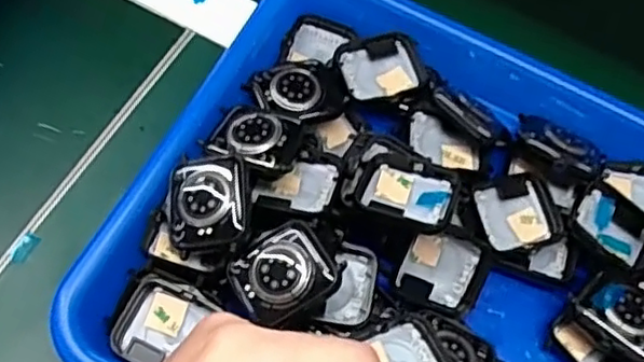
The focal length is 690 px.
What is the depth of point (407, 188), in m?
0.300
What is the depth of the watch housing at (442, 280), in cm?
30.8
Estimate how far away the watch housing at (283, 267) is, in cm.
28.0
